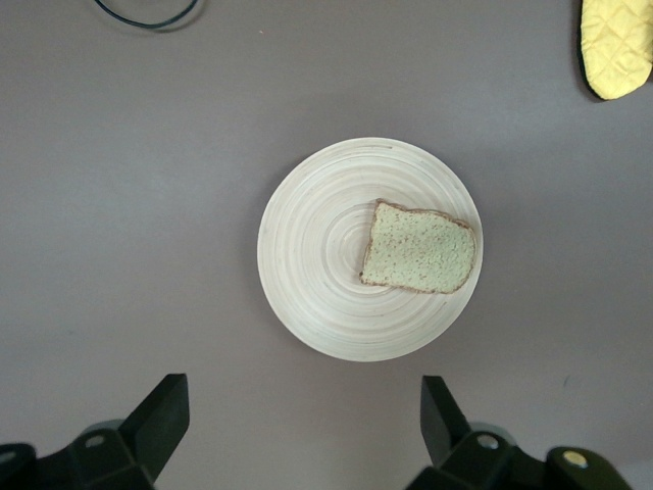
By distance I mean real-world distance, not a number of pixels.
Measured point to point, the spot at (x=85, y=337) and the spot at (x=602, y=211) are 772 millimetres apart.
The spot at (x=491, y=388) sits 615 millimetres from the camera.
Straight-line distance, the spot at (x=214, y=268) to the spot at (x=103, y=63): 300 millimetres.
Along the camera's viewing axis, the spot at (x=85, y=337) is 560 millimetres out.
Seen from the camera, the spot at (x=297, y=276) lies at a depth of 542 millimetres.
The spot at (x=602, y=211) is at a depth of 577 millimetres.
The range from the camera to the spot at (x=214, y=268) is 557 millimetres.
